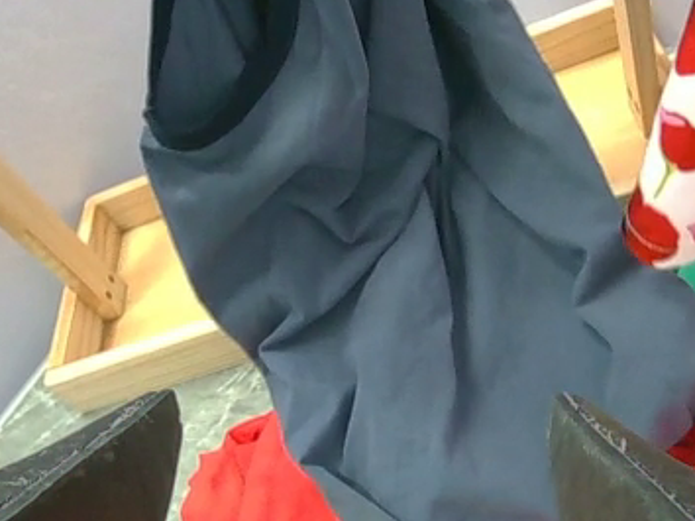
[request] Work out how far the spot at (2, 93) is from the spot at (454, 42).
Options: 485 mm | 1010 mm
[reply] 485 mm
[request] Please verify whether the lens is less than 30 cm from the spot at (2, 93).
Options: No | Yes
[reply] No
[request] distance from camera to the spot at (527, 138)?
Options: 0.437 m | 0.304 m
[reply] 0.437 m
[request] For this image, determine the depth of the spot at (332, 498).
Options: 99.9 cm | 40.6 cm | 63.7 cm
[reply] 40.6 cm
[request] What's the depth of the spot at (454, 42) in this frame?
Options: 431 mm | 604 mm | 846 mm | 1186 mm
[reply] 431 mm
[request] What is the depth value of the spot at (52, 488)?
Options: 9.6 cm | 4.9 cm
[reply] 9.6 cm
